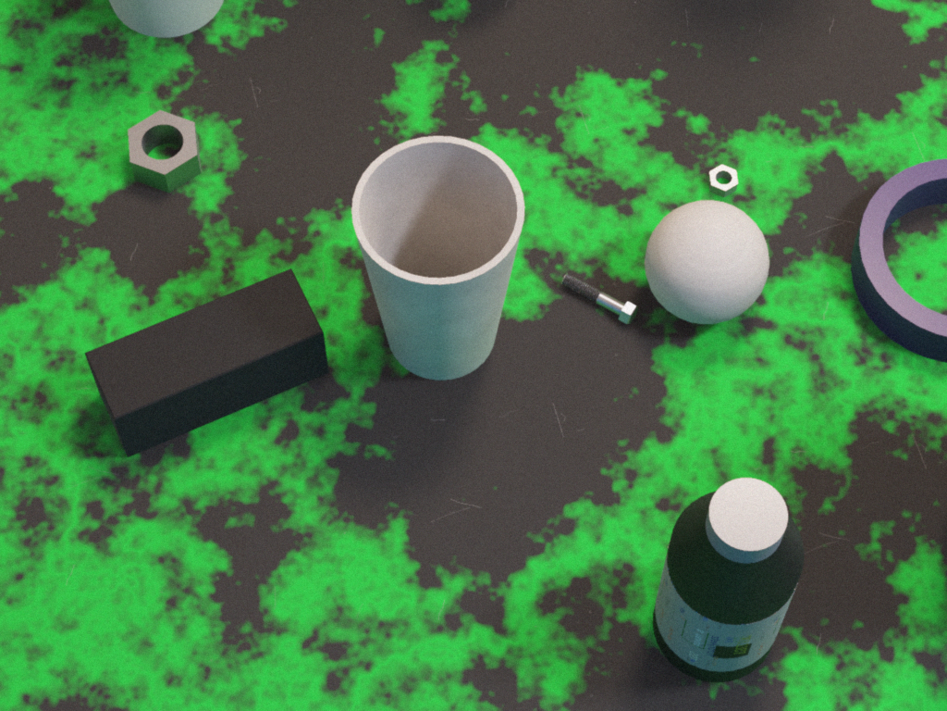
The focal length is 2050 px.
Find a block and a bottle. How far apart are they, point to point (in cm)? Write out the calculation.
Block: pixel (209, 362), depth ≈ 90.2 cm
Bottle: pixel (727, 581), depth ≈ 79.5 cm
Offset in the image plane ≈ 23.1 cm
Depth offset = 90.2 - 79.5 = 10.7 cm
Distance = √(offset in the image plane² + depth offset²) = √(23.1² + 10.7²) = 25.5 cm
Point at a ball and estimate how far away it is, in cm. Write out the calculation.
Location: (707, 262)
Edges: (663, 218), (750, 306)
Size in pixels = √((750 - 663)² + (306 - 218)²) = 124 px
Actual size ≈ 5.6 cm
Distance from the camera = focal length × actual size / size in pixels = 2050 × 5.6 / 124 = 92.6 cm
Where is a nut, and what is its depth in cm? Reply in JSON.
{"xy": [724, 174], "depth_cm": 99.1}
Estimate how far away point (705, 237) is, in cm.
91.4
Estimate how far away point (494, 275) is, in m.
0.854
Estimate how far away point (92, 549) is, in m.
0.906
